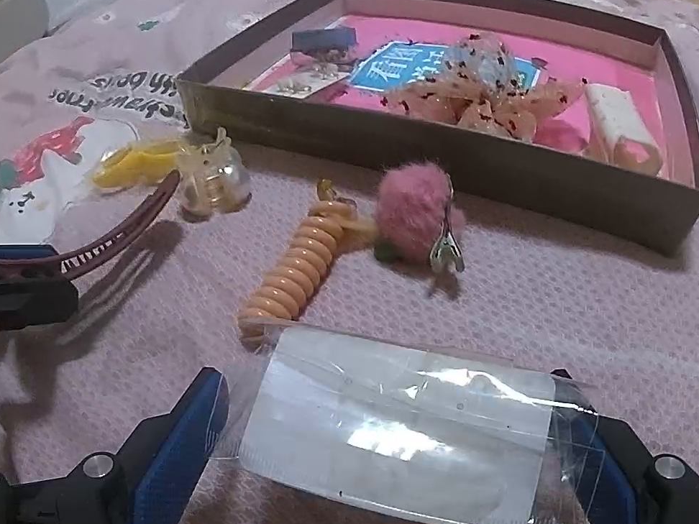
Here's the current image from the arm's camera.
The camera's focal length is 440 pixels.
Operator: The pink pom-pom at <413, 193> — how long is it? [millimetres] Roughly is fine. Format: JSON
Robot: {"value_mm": 38}
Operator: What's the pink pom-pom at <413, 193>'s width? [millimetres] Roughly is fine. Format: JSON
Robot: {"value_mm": 27}
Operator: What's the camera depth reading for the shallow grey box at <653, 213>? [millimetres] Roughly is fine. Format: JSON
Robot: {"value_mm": 169}
